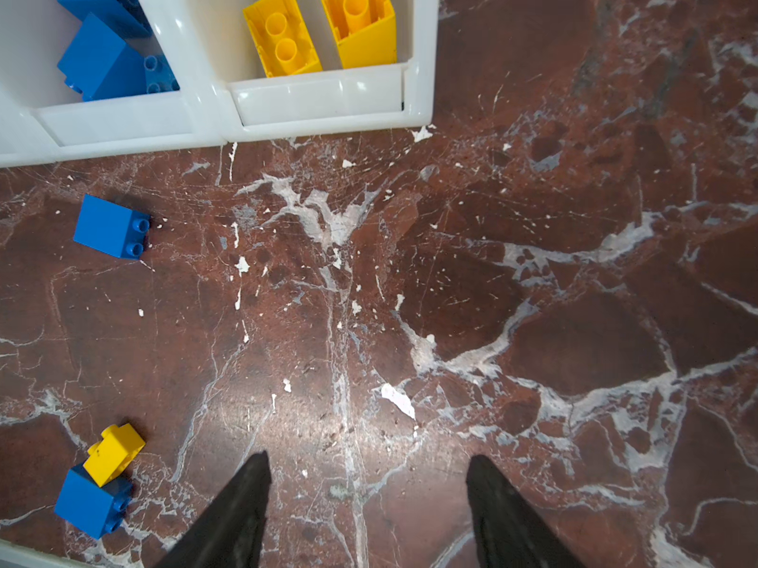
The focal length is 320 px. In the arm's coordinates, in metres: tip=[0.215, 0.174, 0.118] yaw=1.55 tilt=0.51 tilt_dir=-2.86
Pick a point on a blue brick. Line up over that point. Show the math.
Blue brick: at (112, 227)
Spot straight below the gripper: (390, 372)
Offset right in the picture ≈ -0.185 m
Offset up in the picture ≈ 0.088 m
Picture right, in the arm's axes = (cos(yaw), sin(yaw)) = (cos(1.55), sin(1.55)) = (0.021, 1.000)
Picture up, in the arm's axes = (-sin(yaw), cos(yaw)) = (-1.000, 0.021)
Move = offset right × picture right + offset up × picture up = -0.185 × (0.021, 1.000) + 0.088 × (-1.000, 0.021) = (-0.092, -0.183) m
Goal = tip + move = (0.215, 0.174) + (-0.092, -0.183) = (0.123, -0.009) m
Distance to move = √((-0.092)² + (-0.183)²) = 0.205 m
Already lined up (within 0.02 m)? 0.205 ≥ 0.02, so no
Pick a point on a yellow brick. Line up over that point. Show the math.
Yellow brick: at (361, 20)
Spot straight below the gripper: (390, 372)
Offset right in the picture ≈ -0.012 m
Offset up in the picture ≈ 0.179 m
Picture right, in the arm's axes = (cos(yaw), sin(yaw)) = (cos(1.55), sin(1.55)) = (0.021, 1.000)
Picture up, in the arm's axes = (-sin(yaw), cos(yaw)) = (-1.000, 0.021)
Move = offset right × picture right + offset up × picture up = -0.012 × (0.021, 1.000) + 0.179 × (-1.000, 0.021) = (-0.179, -0.008) m
Goal = tip + move = (0.215, 0.174) + (-0.179, -0.008) = (0.036, 0.166) m
Distance to move = √((-0.179)² + (-0.008)²) = 0.179 m
Already lined up (within 0.02 m)? 0.179 ≥ 0.02, so no
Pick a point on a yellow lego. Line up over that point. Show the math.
Yellow lego: at (112, 454)
Spot straight below the gripper: (390, 372)
Offset right in the picture ≈ -0.186 m
Offset up in the picture ≈ -0.055 m
Picture right, in the arm's axes = (cos(yaw), sin(yaw)) = (cos(1.55), sin(1.55)) = (0.021, 1.000)
Picture up, in the arm's axes = (-sin(yaw), cos(yaw)) = (-1.000, 0.021)
Move = offset right × picture right + offset up × picture up = -0.186 × (0.021, 1.000) + (-0.055) × (-1.000, 0.021) = (0.051, -0.187) m
Goal = tip + move = (0.215, 0.174) + (0.051, -0.187) = (0.266, -0.013) m
Distance to move = √(0.051² + (-0.187)²) = 0.194 m
Already lined up (within 0.02 m)? 0.194 ≥ 0.02, so no
